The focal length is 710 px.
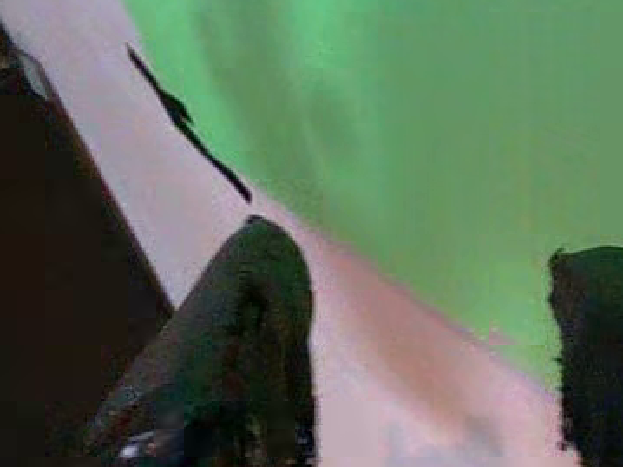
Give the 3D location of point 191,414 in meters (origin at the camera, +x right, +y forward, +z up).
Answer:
(-0.010, 0.064, -0.016)

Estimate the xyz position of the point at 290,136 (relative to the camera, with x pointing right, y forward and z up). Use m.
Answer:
(-0.010, 0.335, 0.046)

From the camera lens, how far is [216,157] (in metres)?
0.443

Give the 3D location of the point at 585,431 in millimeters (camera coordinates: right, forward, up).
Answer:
(34, 85, -24)

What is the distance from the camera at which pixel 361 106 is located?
266 mm

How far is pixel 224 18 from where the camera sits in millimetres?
317

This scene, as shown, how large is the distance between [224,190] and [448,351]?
0.676 feet

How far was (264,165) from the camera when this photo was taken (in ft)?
1.264

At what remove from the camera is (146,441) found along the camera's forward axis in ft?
0.207

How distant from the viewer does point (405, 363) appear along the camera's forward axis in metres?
0.391

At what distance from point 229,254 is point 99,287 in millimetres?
865

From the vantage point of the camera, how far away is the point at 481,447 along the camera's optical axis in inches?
14.78

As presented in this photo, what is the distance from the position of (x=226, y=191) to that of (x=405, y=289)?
18.3cm

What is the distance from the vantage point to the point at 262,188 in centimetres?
40.9

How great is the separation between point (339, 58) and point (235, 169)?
181mm

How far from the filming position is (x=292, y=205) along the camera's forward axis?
38.6cm
